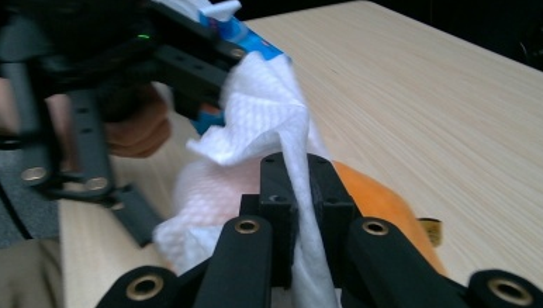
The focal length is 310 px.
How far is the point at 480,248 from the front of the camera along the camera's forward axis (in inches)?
9.02

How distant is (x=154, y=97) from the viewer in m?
0.188

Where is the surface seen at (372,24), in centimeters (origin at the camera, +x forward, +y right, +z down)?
(55.4, 18.0, -23.3)

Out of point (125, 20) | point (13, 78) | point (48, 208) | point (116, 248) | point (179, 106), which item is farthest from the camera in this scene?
point (48, 208)

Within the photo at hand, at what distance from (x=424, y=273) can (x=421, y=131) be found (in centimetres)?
30.7

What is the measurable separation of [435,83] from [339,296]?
0.402 meters

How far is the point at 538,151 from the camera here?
0.310 m

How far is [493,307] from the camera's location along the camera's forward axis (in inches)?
1.98

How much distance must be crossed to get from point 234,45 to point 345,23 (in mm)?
451

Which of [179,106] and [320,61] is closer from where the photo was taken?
[179,106]

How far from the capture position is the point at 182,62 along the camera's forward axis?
0.152 m

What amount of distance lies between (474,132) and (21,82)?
1.250 ft

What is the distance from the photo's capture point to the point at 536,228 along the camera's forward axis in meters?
0.243

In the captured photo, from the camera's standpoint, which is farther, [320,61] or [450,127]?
[320,61]

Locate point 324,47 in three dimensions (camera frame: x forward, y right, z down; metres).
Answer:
(0.479, 0.082, -0.167)

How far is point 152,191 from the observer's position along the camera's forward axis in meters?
0.260

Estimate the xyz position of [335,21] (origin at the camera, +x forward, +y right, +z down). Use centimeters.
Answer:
(55.9, 11.6, -24.1)

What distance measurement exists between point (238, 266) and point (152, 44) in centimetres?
13.2

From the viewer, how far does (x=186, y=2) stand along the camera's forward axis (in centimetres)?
27.8

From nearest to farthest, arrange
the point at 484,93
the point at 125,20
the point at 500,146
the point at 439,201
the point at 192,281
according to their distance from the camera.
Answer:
the point at 192,281, the point at 125,20, the point at 439,201, the point at 500,146, the point at 484,93

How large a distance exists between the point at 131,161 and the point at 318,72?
265mm

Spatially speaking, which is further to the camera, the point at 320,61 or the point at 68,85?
the point at 320,61

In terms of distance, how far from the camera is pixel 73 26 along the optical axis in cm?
12.9
